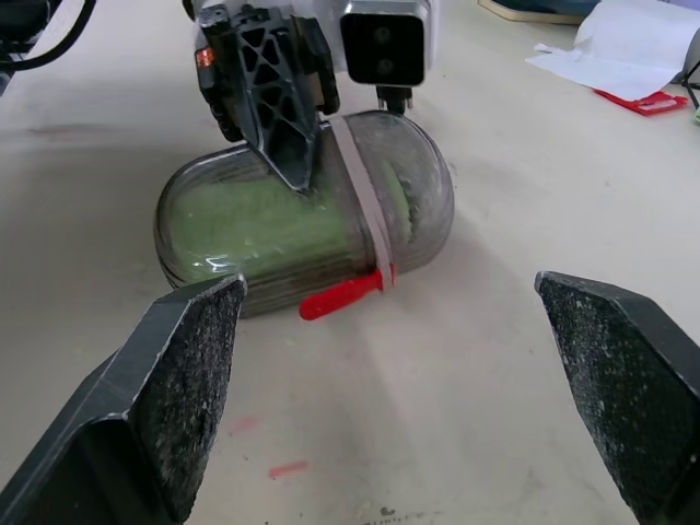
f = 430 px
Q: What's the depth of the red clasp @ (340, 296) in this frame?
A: It's about 15.6cm away.
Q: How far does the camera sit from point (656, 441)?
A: Approximately 6.3cm.
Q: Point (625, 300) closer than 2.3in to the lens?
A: No
